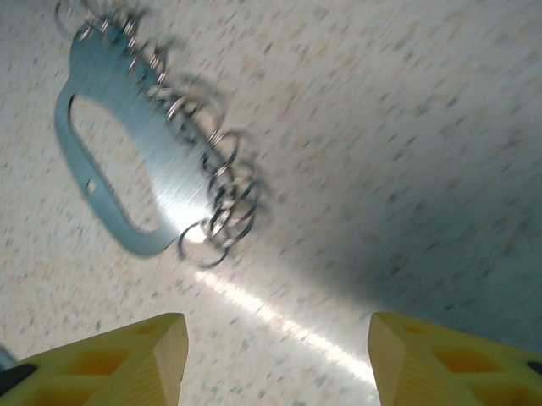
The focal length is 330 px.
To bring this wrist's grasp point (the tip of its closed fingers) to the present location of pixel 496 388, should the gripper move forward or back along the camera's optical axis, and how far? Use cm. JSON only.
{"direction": "back", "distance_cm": 3.5}

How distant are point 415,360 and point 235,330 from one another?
10.3 centimetres

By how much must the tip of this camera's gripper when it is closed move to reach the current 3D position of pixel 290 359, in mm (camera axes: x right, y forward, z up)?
(6, 49, -32)

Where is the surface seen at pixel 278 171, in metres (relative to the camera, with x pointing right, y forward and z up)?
(0.003, 0.145, 0.015)

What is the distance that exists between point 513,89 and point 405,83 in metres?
0.035

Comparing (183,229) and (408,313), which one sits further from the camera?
(183,229)

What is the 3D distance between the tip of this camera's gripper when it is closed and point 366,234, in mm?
56

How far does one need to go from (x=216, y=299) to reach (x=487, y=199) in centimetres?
12.0

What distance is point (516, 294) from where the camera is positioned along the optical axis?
0.110 m

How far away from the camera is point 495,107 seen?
113 millimetres

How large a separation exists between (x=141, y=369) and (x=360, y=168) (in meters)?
0.101

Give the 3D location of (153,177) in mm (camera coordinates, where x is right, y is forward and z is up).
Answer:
(-62, 174, 15)

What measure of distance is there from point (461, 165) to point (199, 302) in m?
0.128

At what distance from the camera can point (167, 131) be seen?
170mm

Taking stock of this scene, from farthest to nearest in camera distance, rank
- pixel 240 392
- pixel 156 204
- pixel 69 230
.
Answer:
pixel 69 230 → pixel 156 204 → pixel 240 392

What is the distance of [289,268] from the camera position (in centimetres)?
14.3

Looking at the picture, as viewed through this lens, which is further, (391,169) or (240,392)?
(240,392)

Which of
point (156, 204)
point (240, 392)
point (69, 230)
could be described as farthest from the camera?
point (69, 230)

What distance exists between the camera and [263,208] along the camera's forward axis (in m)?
0.148

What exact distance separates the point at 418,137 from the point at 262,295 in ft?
0.300

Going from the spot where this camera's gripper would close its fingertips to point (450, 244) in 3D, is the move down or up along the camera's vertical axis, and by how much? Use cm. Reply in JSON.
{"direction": "up", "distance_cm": 2.1}

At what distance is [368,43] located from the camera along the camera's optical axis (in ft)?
0.426

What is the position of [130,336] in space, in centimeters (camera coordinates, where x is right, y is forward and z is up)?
(-3.3, 7.6, -3.0)

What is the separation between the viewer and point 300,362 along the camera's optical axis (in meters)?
0.140

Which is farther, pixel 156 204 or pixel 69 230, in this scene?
pixel 69 230

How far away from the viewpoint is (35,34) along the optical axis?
0.708 feet

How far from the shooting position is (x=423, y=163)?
122mm
